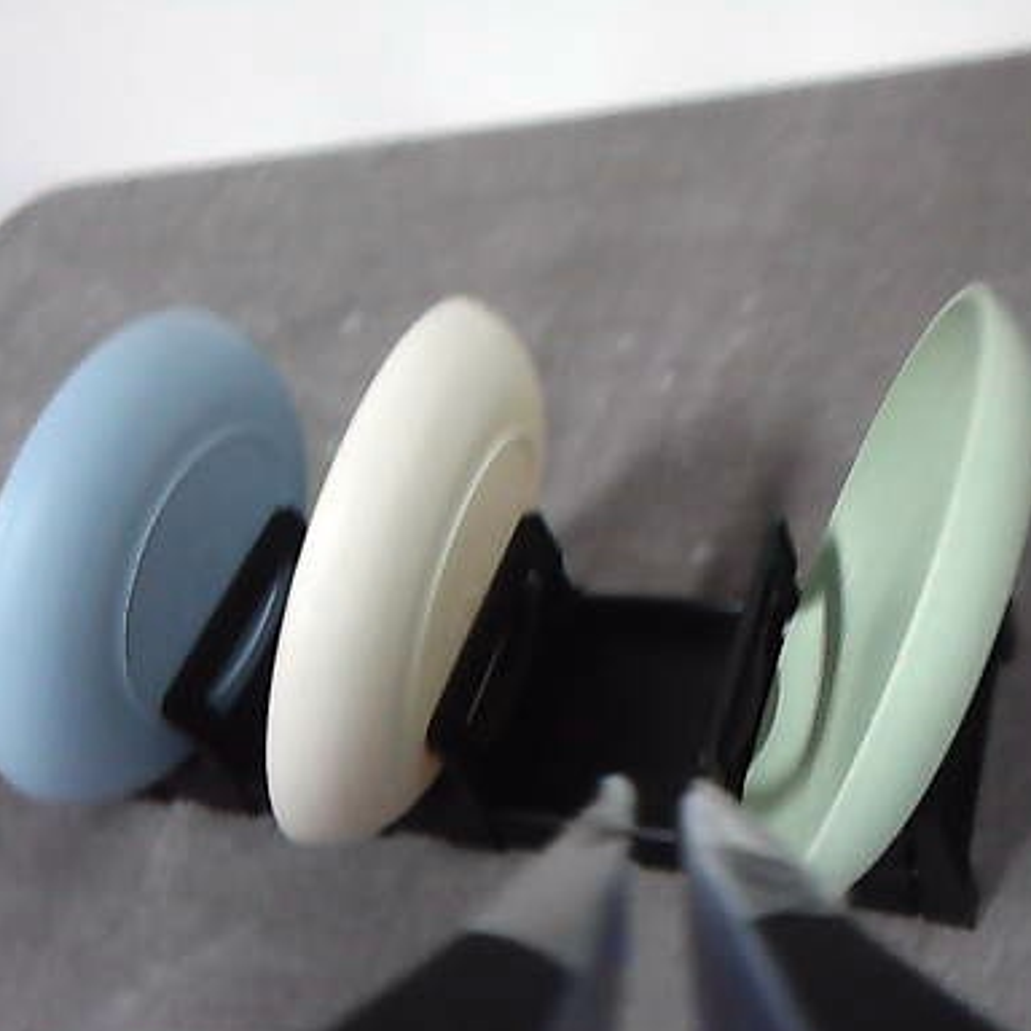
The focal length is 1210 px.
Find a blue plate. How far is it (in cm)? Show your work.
Pixel: (165, 455)
Edge pixels: (16, 789), (229, 331)
Size in the image = √((229 − 16)² + (789 − 331)²) = 505 px
Actual size ≈ 18.2 cm
Distance = focal length × actual size / size in the image = 1210 × 18.2 / 505 = 43.6 cm
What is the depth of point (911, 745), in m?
0.280
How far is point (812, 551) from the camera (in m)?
0.512
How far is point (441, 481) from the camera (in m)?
0.356
